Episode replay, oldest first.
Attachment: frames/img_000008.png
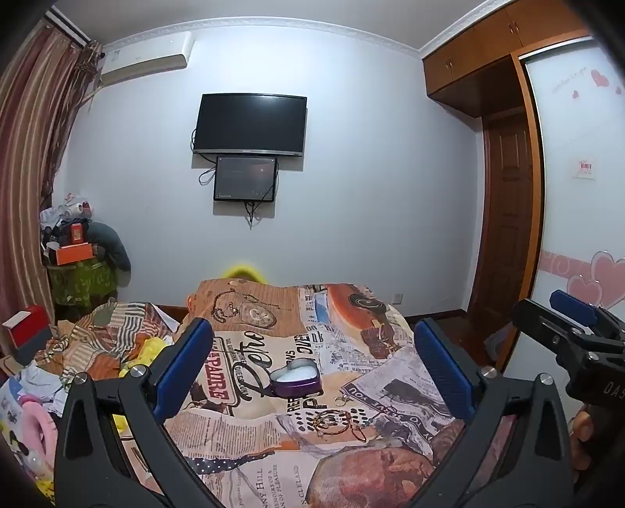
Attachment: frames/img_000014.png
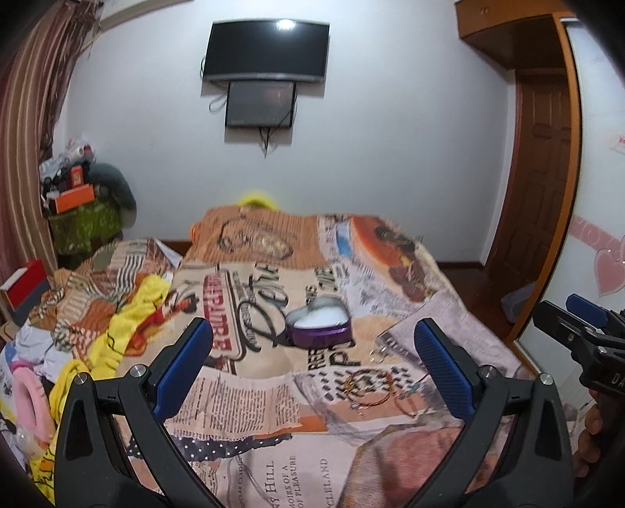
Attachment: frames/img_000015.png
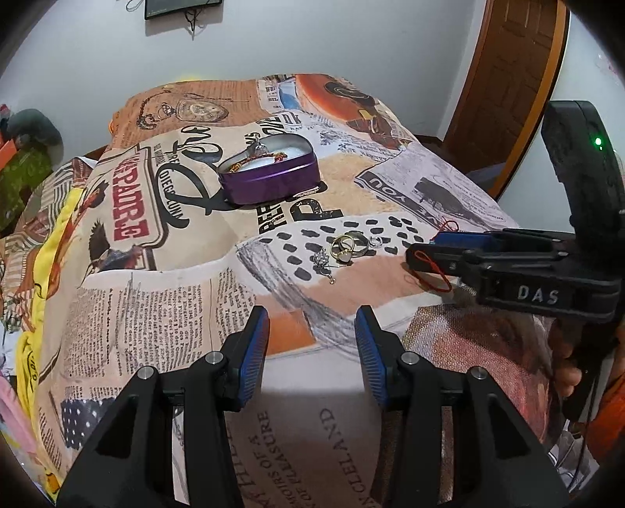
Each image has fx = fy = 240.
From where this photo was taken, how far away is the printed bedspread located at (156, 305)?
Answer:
14.5 cm
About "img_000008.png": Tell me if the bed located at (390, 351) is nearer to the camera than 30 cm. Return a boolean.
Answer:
False
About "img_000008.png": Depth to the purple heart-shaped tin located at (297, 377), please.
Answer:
41.0 cm
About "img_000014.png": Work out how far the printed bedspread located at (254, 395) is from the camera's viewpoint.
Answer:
25.0 cm
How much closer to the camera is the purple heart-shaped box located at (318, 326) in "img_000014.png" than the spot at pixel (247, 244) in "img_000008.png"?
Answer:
125.5 cm
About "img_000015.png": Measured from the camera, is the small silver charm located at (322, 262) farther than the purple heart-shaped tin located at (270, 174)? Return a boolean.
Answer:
False
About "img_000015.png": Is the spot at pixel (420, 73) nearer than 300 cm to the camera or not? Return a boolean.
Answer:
True
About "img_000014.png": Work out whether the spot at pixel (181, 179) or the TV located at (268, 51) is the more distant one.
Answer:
The spot at pixel (181, 179)
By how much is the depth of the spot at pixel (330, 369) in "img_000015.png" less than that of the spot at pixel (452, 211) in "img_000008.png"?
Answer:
176.1 cm
